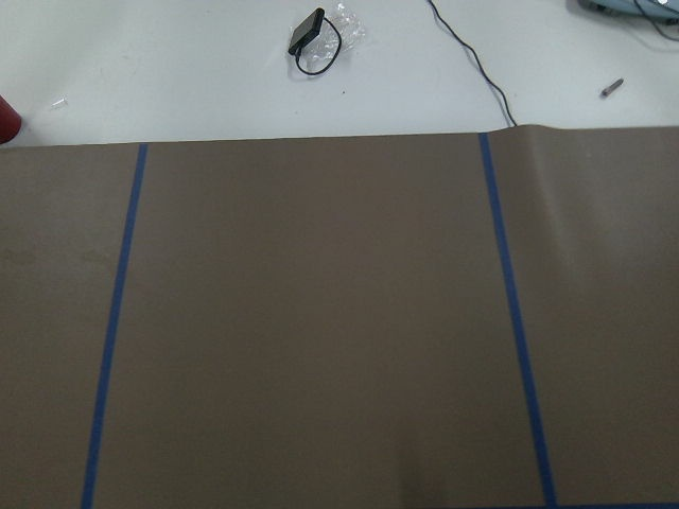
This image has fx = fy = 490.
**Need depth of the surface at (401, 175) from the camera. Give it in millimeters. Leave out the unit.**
557

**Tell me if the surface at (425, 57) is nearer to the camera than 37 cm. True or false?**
false

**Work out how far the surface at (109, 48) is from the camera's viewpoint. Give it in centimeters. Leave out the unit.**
80.0

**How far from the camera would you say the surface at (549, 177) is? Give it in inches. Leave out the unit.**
21.4

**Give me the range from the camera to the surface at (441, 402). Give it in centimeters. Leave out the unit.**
45.4

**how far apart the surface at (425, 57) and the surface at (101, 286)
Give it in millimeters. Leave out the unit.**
571

